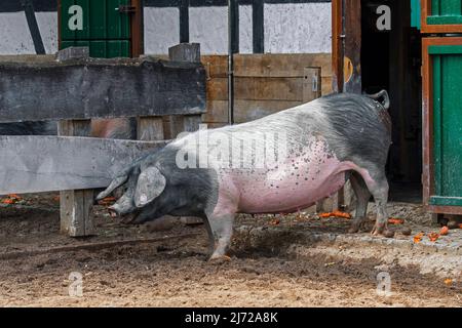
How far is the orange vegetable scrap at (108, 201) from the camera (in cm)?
1658.8
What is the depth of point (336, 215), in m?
15.116
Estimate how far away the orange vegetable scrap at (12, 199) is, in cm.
1733.6
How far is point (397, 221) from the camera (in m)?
14.478
